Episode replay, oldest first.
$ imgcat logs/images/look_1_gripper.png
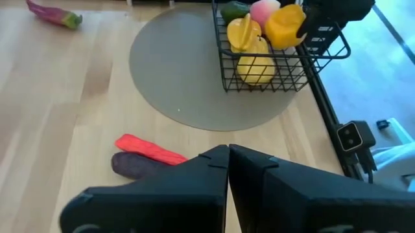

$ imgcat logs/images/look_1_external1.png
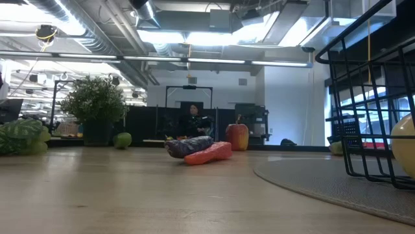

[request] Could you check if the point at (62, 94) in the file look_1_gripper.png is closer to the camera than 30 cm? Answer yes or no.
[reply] No
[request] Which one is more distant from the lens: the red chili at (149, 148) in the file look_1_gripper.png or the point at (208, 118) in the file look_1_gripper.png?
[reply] point at (208, 118) in the file look_1_gripper.png
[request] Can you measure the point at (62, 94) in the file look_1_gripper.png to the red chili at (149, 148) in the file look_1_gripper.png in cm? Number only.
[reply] 21.6
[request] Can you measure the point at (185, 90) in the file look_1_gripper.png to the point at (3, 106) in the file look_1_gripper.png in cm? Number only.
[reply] 32.9
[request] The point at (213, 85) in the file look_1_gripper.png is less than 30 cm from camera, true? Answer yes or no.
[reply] No
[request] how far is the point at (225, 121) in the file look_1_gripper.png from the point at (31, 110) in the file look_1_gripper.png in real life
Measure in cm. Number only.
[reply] 35.4
